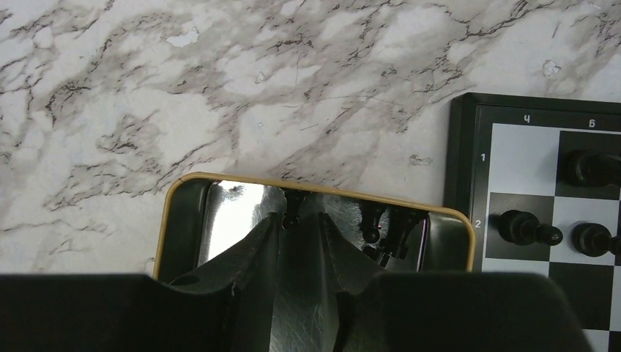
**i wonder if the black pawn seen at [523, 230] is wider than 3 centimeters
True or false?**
false

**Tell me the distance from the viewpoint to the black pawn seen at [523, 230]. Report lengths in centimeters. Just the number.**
14.3

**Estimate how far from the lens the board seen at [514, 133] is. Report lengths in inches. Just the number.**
5.9

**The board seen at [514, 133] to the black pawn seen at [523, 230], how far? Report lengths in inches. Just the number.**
1.8

